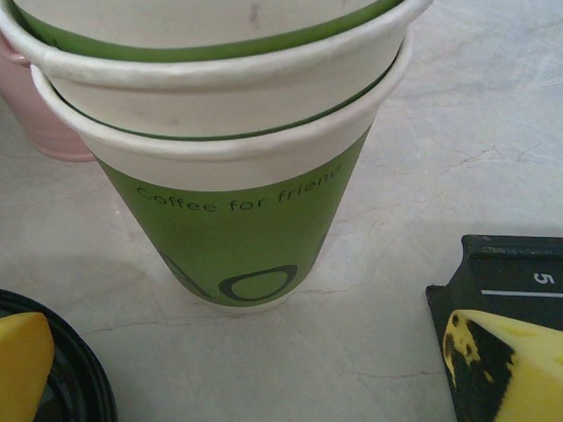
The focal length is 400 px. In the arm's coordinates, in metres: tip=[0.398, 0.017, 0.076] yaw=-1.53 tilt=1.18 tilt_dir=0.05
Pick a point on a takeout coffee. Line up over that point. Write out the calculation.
Takeout coffee: pixel (256, 232)
Where the gripper would land: (254, 400)
Gap right in the image ≈ 0.003 m
Gap up in the image ≈ 0.021 m
Image right, in the arm's axes = (cos(yaw), sin(yaw)) = (cos(-1.53), sin(-1.53)) = (0.041, -0.999)
Image up, in the arm's axes = (-sin(yaw), cos(yaw)) = (0.999, 0.041)
Move = gap right × image right + gap up × image up = 0.003 × (0.041, -0.999) + 0.021 × (0.999, 0.041) = (0.021, -0.002) m
Goal = tip + move = (0.398, 0.017) + (0.021, -0.002) = (0.419, 0.015) m
Length of the move = √(0.021² + (-0.002)²) = 0.021 m
Lined up to begin with (within 0.02 m)? 0.021 ≥ 0.02, so no
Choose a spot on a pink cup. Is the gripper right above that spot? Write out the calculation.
Pink cup: pixel (5, 75)
Where the gripper would land: (254, 400)
Gap right in the image ≈ -0.111 m
Gap up in the image ≈ 0.123 m
Image right, in the arm's axes = (cos(yaw), sin(yaw)) = (cos(-1.53), sin(-1.53)) = (0.041, -0.999)
Image up, in the arm's axes = (-sin(yaw), cos(yaw)) = (0.999, 0.041)
Move = gap right × image right + gap up × image up = -0.111 × (0.041, -0.999) + 0.123 × (0.999, 0.041) = (0.118, 0.116) m
Goal = tip + move = (0.398, 0.017) + (0.118, 0.116) = (0.516, 0.133) m
Length of the move = √(0.118² + 0.116²) = 0.165 m
Lined up (within 0.02 m)? 0.165 ≥ 0.02, so no
